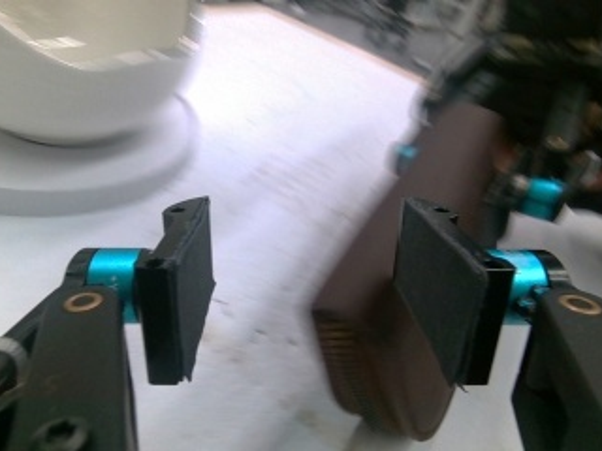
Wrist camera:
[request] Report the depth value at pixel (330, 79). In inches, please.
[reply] 17.6 inches.
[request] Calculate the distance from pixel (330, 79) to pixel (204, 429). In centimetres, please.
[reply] 39.2 centimetres.
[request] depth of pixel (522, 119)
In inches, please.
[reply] 8.3 inches.
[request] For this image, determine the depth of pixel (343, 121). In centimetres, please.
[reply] 37.3 centimetres.
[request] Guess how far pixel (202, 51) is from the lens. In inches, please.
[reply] 15.7 inches.
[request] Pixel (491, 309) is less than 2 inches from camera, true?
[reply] No.
